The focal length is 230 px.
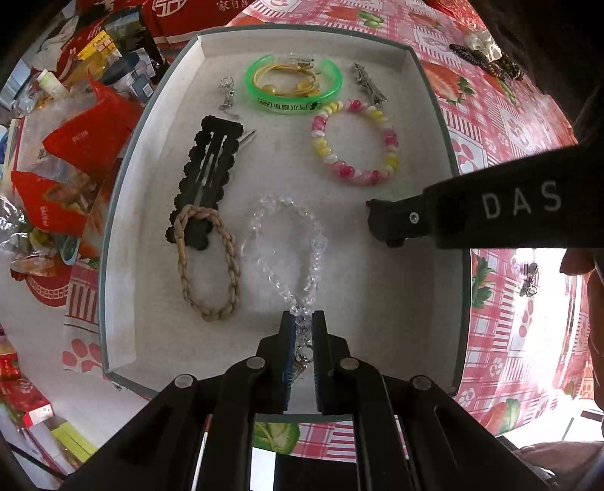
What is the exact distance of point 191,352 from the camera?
0.405 feet

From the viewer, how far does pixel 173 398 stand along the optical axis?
55 mm

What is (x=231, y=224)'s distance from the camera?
0.13 metres

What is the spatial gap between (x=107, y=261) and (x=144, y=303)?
1.57 inches

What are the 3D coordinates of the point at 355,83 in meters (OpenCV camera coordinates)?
(0.043, -0.150, 0.156)

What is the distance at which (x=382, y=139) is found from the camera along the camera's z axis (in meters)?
0.15

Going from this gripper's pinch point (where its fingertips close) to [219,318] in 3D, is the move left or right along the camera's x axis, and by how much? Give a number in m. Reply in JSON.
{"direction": "left", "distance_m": 0.049}

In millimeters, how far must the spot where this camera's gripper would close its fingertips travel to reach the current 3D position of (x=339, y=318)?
20

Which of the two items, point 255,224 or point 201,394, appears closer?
point 201,394

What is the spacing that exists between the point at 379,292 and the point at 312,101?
0.14m

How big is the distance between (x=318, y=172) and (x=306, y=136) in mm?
30

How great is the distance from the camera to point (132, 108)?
0.27m

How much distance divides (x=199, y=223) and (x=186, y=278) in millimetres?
33

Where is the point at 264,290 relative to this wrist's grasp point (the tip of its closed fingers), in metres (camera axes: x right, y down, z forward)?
(-0.023, -0.016, 0.000)

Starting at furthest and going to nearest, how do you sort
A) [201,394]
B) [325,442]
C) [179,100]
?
[179,100] > [325,442] > [201,394]

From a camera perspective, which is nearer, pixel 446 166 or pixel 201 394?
pixel 201 394

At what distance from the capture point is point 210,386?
2.65 inches

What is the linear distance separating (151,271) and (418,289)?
0.17m

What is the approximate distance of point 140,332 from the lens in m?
0.12

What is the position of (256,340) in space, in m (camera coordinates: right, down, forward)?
(-0.028, 0.048, 0.127)

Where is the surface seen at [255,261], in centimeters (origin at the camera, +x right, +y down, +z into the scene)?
(-2.9, 0.2, 13.2)

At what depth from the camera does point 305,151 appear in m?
0.14

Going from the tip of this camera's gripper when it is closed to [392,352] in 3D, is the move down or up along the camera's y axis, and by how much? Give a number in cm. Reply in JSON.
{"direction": "down", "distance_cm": 2.4}

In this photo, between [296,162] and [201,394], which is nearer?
[201,394]

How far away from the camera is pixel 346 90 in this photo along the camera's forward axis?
6.04 inches

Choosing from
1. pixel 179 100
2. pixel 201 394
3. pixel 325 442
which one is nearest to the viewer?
pixel 201 394

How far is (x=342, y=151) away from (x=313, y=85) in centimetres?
6.5
